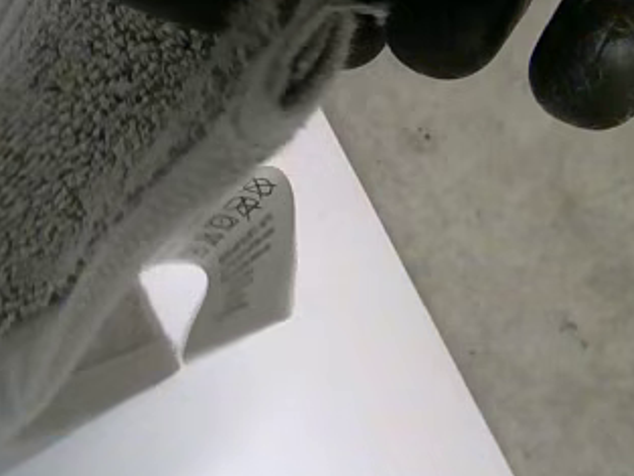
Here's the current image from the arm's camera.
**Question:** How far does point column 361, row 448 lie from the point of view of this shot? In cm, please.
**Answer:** 54.0

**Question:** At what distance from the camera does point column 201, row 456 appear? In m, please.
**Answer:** 0.422

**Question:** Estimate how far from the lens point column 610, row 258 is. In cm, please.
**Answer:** 65.0

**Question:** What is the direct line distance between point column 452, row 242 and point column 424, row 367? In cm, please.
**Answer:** 11.4

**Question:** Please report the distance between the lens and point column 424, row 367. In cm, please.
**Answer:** 67.3

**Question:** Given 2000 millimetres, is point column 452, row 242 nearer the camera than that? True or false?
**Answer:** True

